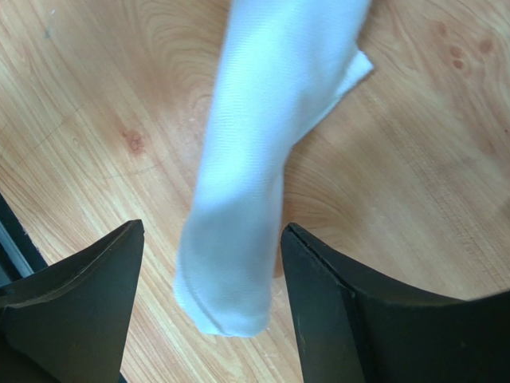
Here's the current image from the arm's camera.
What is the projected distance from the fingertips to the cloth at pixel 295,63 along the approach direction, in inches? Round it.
2

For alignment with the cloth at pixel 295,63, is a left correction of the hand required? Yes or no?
no

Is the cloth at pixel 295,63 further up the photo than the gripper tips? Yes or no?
yes

